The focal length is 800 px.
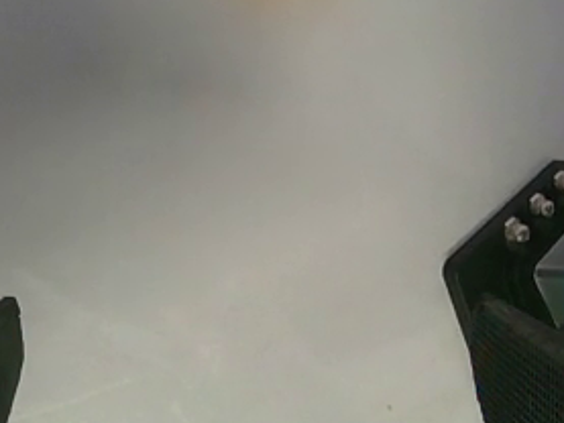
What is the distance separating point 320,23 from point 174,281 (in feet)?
0.259

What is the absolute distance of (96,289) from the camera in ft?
0.598

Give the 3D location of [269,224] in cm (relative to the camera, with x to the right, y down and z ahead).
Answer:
(-0.3, 0.3, 21.1)

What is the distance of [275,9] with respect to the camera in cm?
20.4

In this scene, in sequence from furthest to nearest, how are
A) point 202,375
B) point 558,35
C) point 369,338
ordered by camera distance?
point 558,35, point 369,338, point 202,375

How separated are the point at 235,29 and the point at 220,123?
0.023 m

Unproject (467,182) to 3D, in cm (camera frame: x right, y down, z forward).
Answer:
(5.9, -0.9, 25.9)

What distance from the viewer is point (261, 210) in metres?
0.209

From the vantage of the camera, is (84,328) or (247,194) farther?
(247,194)

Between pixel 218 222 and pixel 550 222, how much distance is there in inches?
5.13

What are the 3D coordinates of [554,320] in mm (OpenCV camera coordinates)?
(89, 36, 264)

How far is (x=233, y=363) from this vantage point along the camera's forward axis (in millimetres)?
209

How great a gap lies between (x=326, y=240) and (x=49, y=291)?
8.1 cm

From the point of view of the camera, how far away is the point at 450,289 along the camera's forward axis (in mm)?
258

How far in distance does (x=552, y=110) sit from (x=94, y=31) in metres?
0.174

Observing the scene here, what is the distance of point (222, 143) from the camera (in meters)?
0.199

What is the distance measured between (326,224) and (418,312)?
0.163 ft

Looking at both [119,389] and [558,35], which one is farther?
[558,35]

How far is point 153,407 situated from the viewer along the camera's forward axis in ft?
0.642

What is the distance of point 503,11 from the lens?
10.23 inches

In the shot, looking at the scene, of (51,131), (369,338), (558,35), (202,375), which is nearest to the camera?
(51,131)

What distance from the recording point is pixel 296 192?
215 millimetres
